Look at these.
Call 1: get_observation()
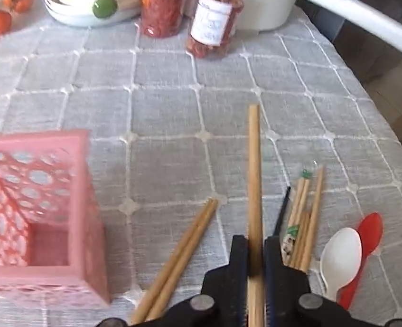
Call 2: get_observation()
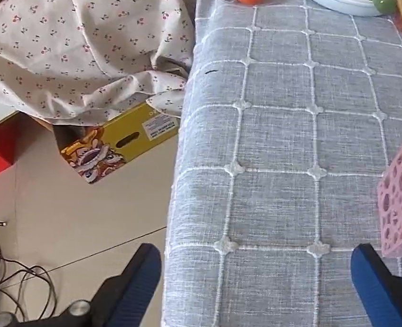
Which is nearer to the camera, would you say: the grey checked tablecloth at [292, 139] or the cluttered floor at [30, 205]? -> grey checked tablecloth
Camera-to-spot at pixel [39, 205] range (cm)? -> 66
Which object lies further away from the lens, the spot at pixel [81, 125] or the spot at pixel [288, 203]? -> spot at pixel [81, 125]
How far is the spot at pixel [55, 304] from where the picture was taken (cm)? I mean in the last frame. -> 52
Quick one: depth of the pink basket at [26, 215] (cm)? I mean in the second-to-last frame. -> 19
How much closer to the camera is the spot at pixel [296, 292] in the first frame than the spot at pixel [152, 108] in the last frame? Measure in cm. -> 51
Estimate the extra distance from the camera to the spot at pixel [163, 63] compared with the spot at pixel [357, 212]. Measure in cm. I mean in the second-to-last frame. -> 8
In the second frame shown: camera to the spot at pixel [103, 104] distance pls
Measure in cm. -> 55
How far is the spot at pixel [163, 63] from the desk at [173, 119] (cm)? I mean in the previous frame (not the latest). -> 9
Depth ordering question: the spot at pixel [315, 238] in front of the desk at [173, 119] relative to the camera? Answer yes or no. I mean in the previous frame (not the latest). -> yes
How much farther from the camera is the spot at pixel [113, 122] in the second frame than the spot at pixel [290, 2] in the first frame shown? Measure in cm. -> 18
